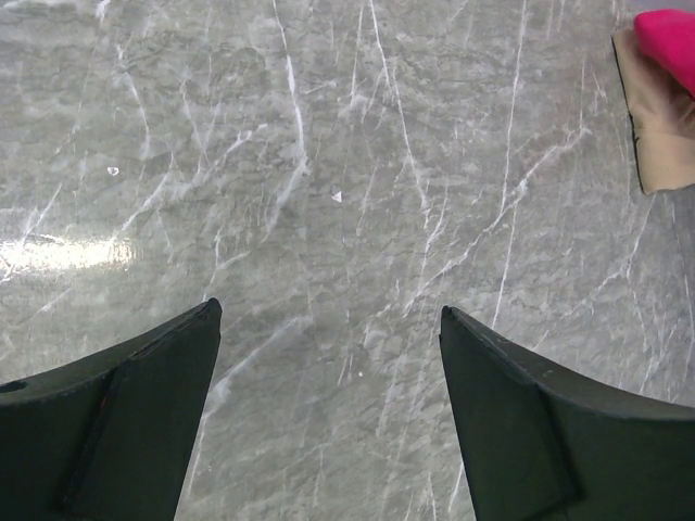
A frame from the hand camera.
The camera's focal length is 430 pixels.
Depth of the spot at <184, 132> from the viewer?
Answer:
around 12.8 inches
Which is nearer in depth, the red t-shirt at <668, 37> or the spot at <418, 174>?
Answer:
the spot at <418, 174>
Quick one: the spot at <20, 71> or the spot at <441, 269>, which is farther out from the camera?
Answer:
the spot at <441, 269>
Quick one: depth of the spot at <496, 353>?
Answer:
around 3.9 inches
Which is closer to the camera if you compare the spot at <100, 242> and the spot at <531, 33>?
Answer:
the spot at <100, 242>
